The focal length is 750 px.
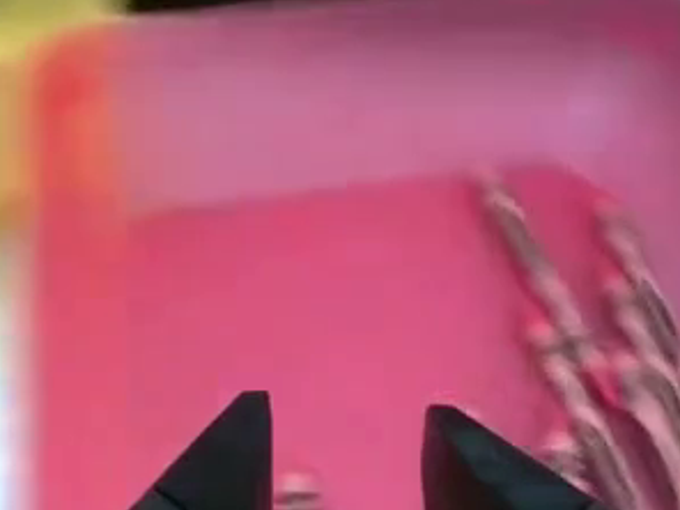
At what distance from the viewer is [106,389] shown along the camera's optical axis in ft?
0.67

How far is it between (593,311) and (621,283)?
0.01 meters

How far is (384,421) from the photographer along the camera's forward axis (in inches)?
8.09

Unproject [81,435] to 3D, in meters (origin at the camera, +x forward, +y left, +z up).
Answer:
(0.194, 0.070, -0.049)

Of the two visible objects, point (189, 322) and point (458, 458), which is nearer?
point (458, 458)

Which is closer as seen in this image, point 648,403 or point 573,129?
point 648,403

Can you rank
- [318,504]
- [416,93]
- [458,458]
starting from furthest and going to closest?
[416,93] > [318,504] > [458,458]

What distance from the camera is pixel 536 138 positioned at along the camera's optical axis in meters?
0.26

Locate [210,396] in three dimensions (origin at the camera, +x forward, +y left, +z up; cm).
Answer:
(20.6, 3.7, -4.0)

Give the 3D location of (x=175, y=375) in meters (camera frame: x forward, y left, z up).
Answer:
(0.209, 0.048, -0.035)

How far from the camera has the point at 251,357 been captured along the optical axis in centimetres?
21.5

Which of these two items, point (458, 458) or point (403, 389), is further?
point (403, 389)

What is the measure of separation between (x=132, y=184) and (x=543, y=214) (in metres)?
0.14

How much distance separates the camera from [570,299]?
23.2 cm

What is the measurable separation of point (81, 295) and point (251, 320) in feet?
0.17

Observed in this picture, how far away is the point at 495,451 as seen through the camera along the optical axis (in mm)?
87

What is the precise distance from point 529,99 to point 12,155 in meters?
0.17

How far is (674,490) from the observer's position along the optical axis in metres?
0.20

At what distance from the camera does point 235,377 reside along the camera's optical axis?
210 millimetres

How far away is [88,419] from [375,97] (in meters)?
0.13

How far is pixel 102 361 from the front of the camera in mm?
209

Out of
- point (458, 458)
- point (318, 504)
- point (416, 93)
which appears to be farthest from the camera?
point (416, 93)

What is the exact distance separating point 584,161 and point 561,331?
2.81 inches
